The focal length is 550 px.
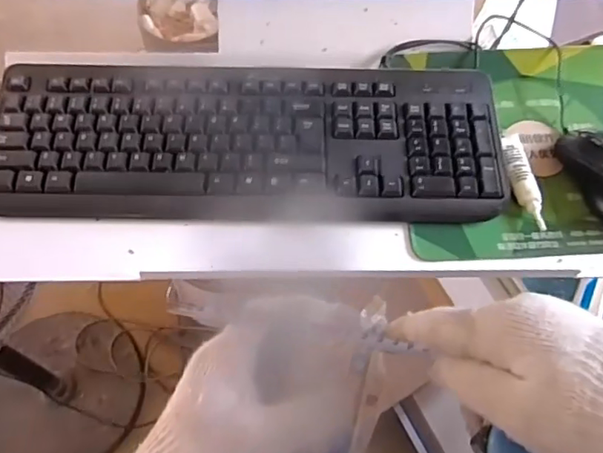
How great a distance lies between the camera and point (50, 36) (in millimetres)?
2118

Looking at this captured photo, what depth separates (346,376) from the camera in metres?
0.34

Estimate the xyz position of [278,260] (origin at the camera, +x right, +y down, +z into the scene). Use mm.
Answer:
(-19, 28, 453)

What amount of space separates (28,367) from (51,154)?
3.314 feet

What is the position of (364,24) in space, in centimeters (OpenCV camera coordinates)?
(6.1, -19.7, 53.5)

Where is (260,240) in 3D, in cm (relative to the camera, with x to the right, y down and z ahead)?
(-3.4, 1.2, 45.4)

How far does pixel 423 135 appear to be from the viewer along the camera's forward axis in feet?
1.59

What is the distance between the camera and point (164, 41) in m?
1.68

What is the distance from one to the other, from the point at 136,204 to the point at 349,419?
247 mm

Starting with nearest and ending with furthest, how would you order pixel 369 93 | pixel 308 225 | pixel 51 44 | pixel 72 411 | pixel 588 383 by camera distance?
pixel 588 383 < pixel 308 225 < pixel 369 93 < pixel 72 411 < pixel 51 44

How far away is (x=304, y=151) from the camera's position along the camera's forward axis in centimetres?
47.2

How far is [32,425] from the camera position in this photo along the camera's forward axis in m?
1.48

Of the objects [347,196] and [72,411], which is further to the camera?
[72,411]

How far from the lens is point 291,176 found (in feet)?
1.51

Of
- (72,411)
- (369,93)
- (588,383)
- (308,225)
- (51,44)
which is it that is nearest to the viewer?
(588,383)

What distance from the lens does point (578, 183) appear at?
0.49m

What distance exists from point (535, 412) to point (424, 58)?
36.3cm

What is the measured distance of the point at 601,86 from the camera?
54.0 centimetres

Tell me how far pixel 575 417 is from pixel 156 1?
1714 mm

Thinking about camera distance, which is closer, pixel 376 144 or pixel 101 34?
pixel 376 144

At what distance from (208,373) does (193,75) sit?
0.957ft

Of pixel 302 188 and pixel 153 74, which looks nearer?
pixel 302 188

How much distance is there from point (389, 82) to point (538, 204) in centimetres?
17.1
